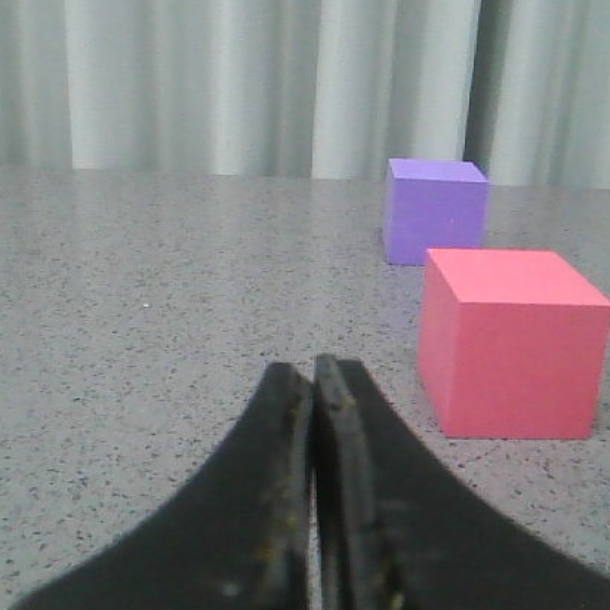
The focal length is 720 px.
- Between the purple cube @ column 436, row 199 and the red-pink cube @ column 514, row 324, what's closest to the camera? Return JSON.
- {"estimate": "red-pink cube"}
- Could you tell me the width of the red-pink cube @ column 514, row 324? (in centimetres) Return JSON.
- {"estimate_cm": 8.1}
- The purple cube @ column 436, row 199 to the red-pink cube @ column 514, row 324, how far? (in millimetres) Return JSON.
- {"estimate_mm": 200}
